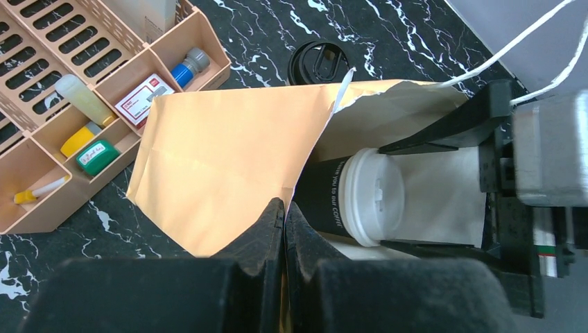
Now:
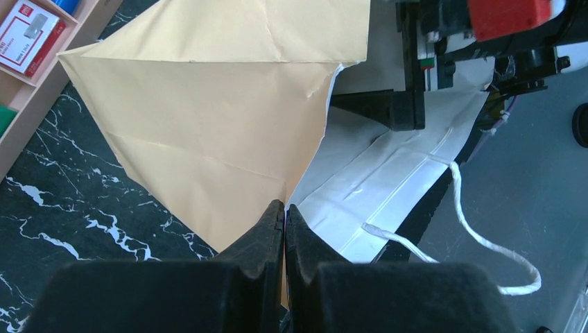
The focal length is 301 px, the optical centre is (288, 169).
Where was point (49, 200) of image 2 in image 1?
[114, 228]
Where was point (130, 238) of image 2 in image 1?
hidden
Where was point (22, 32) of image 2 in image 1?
[146, 96]
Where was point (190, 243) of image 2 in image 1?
hidden
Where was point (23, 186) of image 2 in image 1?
[98, 211]
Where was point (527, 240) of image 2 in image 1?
out of view
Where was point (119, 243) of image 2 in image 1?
hidden
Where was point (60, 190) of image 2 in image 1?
[125, 221]
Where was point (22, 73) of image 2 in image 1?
[135, 125]
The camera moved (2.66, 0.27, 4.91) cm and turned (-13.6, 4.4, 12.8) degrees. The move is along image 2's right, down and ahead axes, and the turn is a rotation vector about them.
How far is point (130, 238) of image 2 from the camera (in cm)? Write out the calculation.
Same point in image 1: hidden, so can't triangulate
Depth by eye ≈ 36.3 cm
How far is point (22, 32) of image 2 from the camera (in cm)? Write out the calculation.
Same point in image 1: (146, 96)
Lens distortion: small
Without the rotation = (146, 96) rotated by (13.6, -4.4, -12.8) degrees = (81, 51)
Disparity in x = 81 - 22 = 59 px
Pixels from centre = 81 - 288 = -207 px
Depth = (focal length × move right - pixels from centre × move ahead) / disparity = (301 × 2.66 - (-207) × 4.91) / 59 = (800.66 - (-1016.37)) / 59 = 1817.03 / 59 = 30.8 cm
